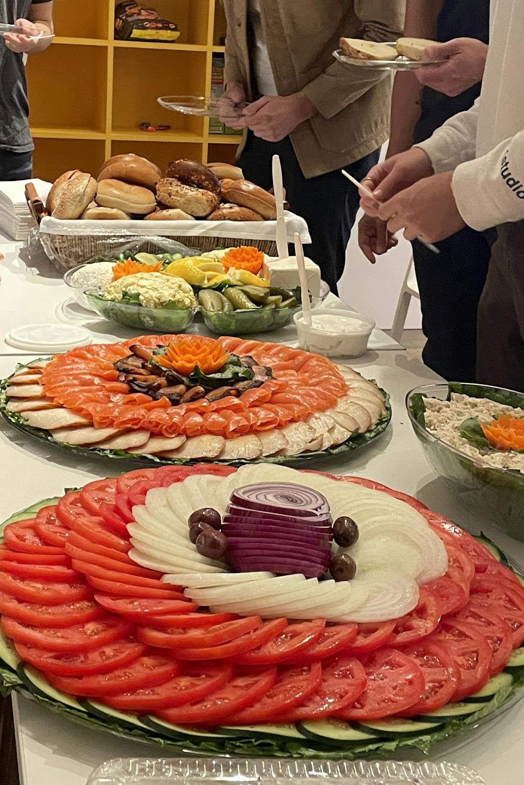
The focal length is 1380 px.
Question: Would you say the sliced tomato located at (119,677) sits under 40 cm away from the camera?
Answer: No

